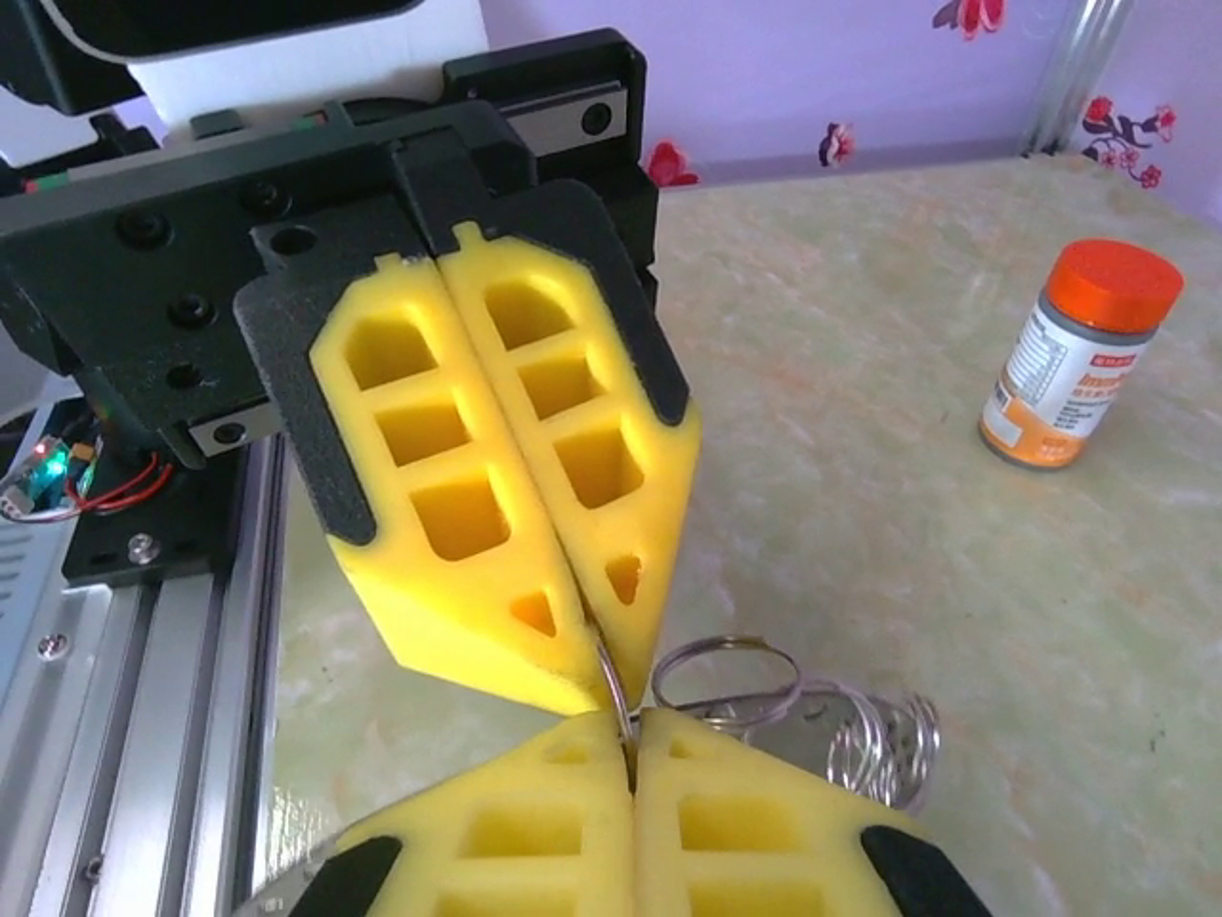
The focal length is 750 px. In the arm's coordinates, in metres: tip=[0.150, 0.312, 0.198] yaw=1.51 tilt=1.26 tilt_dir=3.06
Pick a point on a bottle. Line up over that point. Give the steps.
Bottle: pixel (1110, 295)
Spot straight below the gripper: (630, 751)
Error right in the picture ≈ 0.219 m
Error up in the picture ≈ 0.240 m
Picture right, in the arm's axes = (cos(yaw), sin(yaw)) = (cos(1.51), sin(1.51)) = (0.061, 0.998)
Picture up, in the arm's axes = (-sin(yaw), cos(yaw)) = (-0.998, 0.061)
Move = error right · picture right + error up · picture up = 0.219 · (0.061, 0.998) + 0.240 · (-0.998, 0.061) = (-0.226, 0.233) m
New position = tip + move = (0.150, 0.312) + (-0.226, 0.233) = (-0.076, 0.545) m
Distance to move = √((-0.226)² + 0.233²) = 0.325 m
Lined up already (within 0.02 m)? 0.325 ≥ 0.02, so no
